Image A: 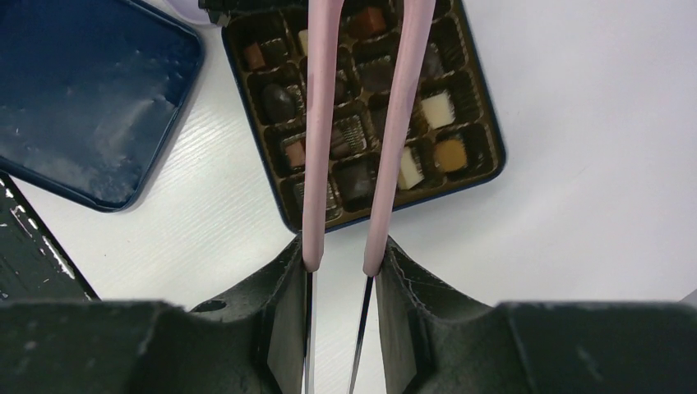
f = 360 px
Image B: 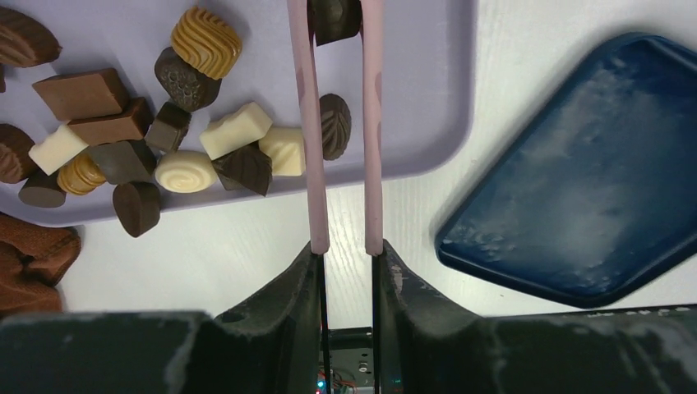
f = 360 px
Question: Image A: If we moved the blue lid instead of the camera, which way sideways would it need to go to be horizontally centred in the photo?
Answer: right

